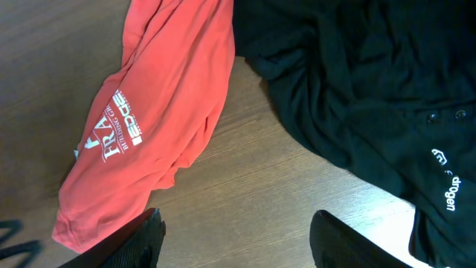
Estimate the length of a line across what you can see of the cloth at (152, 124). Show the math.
Physical size ≈ 20.4 cm
Endpoints: (93, 102), (205, 145)
Apparent size = sqrt((205 - 93)^2 + (145 - 102)^2) = 120 px
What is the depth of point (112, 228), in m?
0.365
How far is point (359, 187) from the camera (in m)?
0.350
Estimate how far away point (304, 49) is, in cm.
34.6
